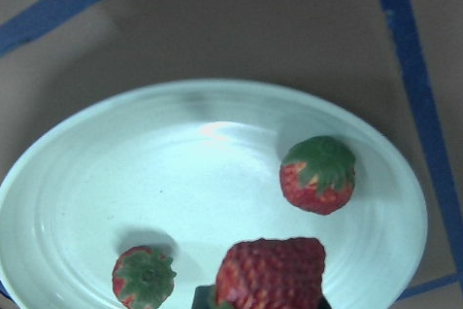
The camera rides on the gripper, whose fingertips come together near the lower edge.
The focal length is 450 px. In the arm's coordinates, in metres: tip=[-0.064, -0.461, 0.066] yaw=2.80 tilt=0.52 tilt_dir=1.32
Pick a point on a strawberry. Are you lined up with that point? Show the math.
Strawberry: pixel (265, 295)
Going straight down, the gripper lands at: (246, 189)
Offset right in the image ≈ -0.001 m
Offset up in the image ≈ 0.028 m (as if seen from straight overhead; perspective puts the point's pixel below the landing spot)
Image right, in the arm's axes = (cos(yaw), sin(yaw)) = (cos(2.80), sin(2.80)) = (-0.942, 0.335)
Image up, in the arm's axes = (-sin(yaw), cos(yaw)) = (-0.335, -0.942)
Move = offset right × image right + offset up × image up = -0.001 × (-0.942, 0.335) + 0.028 × (-0.335, -0.942) = (-0.008, -0.027) m
Target = tip + move = (-0.064, -0.461) + (-0.008, -0.027) = (-0.072, -0.488) m
Distance to move = √((-0.008)² + (-0.027)²) = 0.028 m
Lined up (within 0.02 m)? 0.028 ≥ 0.02, so no
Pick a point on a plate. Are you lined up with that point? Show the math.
Plate: pixel (168, 165)
Going straight down, the gripper lands at: (246, 189)
Offset right in the image ≈ -0.034 m
Offset up in the image ≈ 0.018 m
Image right, in the arm's axes = (cos(yaw), sin(yaw)) = (cos(2.80), sin(2.80)) = (-0.942, 0.335)
Image up, in the arm's axes = (-sin(yaw), cos(yaw)) = (-0.335, -0.942)
Move = offset right × image right + offset up × image up = -0.034 × (-0.942, 0.335) + 0.018 × (-0.335, -0.942) = (0.026, -0.028) m
Target = tip + move = (-0.064, -0.461) + (0.026, -0.028) = (-0.038, -0.489) m
Distance to move = √(0.026² + (-0.028)²) = 0.038 m
Lined up (within 0.02 m)? 0.038 ≥ 0.02, so no
